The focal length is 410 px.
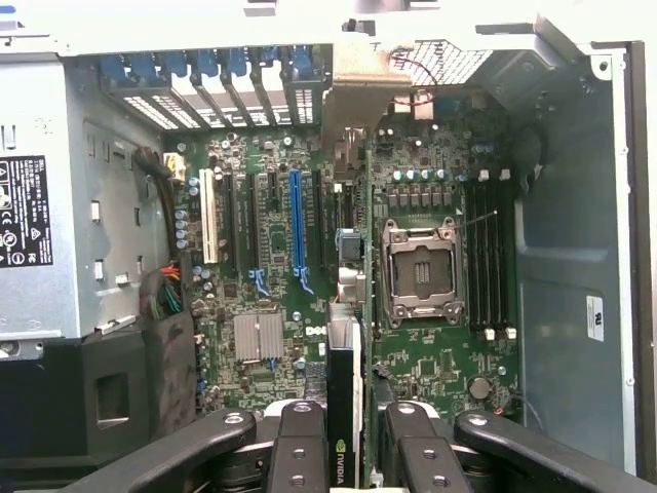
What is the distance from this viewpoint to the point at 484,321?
0.384 m

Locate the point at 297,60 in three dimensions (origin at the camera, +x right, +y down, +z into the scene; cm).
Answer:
(-2.0, -12.4, 26.1)

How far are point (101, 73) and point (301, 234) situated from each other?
196mm

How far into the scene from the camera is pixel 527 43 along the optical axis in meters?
0.249

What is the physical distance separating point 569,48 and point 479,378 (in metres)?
0.284

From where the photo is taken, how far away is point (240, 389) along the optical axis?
385 mm

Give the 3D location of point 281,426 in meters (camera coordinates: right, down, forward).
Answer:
(-0.011, 0.042, 0.096)

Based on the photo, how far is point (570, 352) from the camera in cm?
30.8

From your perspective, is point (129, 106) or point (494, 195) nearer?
point (129, 106)

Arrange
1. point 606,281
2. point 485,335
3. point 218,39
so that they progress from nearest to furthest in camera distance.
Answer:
point 218,39 → point 606,281 → point 485,335

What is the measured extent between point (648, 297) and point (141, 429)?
329 mm

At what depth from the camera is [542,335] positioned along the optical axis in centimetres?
34.7

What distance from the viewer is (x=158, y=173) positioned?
326mm

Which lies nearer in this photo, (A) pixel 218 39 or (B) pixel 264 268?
(A) pixel 218 39

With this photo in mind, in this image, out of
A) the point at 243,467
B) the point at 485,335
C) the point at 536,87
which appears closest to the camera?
the point at 243,467

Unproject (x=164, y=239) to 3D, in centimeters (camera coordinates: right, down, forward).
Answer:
(-15.1, -1.1, 37.3)

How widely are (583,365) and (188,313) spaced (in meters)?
0.316

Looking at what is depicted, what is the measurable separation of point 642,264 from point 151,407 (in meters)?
0.326

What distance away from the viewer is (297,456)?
8.4 centimetres

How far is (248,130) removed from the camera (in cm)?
38.1

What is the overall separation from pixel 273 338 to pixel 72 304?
0.594 ft

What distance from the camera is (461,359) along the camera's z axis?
38.9cm

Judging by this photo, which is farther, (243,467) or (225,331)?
(225,331)
